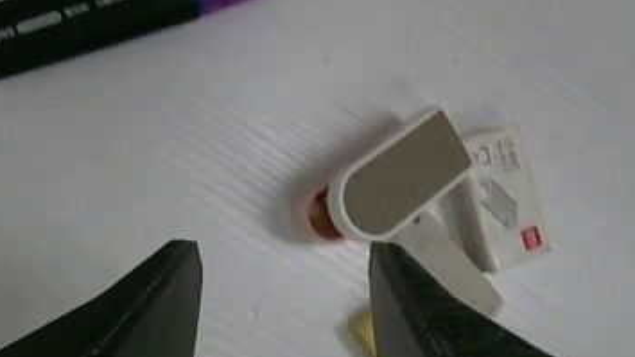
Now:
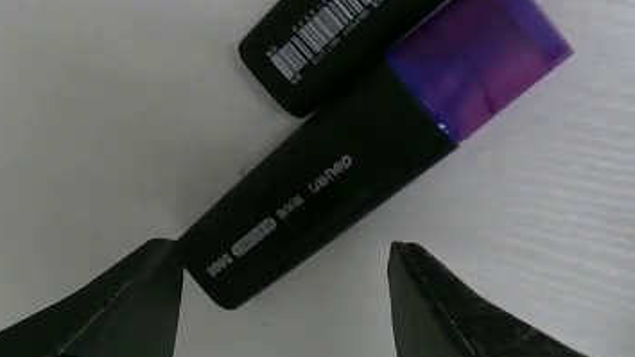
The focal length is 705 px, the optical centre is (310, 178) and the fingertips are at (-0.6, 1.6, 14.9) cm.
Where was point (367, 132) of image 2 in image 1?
out of view
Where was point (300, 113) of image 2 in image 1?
out of view
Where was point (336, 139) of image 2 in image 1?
out of view
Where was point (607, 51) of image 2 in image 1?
[293, 6]
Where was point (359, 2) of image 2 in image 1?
out of view
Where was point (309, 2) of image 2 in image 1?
out of view
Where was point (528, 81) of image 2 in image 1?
out of view
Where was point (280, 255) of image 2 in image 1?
[54, 46]
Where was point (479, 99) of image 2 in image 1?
out of view
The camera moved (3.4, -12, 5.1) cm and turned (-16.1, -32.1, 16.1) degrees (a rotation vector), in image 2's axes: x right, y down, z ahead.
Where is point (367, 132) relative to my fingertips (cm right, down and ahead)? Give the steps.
Match in image 1: out of view, so can't triangulate
Depth by eye: about 15.9 cm
Right of the camera = (x - centre x) * depth / focal length = (367 - 310) * 15.9 / 705 = 1.3 cm
Down from the camera = (y - centre y) * depth / focal length = (132 - 178) * 15.9 / 705 = -1.0 cm
From the fingertips = (right, down, depth) - fingertips = (1.3, -1.0, 15.9) - (-0.6, 1.6, 14.9) = (1.9, -2.6, 1.0) cm
Between the fingers? no
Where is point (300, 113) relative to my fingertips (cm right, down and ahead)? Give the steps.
Match in image 1: out of view, so can't triangulate
Depth by eye: about 16.8 cm
Right of the camera = (x - centre x) * depth / focal length = (300 - 310) * 16.8 / 705 = -0.2 cm
Down from the camera = (y - centre y) * depth / focal length = (113 - 178) * 16.8 / 705 = -1.5 cm
From the fingertips = (right, down, depth) - fingertips = (-0.2, -1.5, 16.8) - (-0.6, 1.6, 14.9) = (0.4, -3.1, 1.9) cm
Between the fingers? no
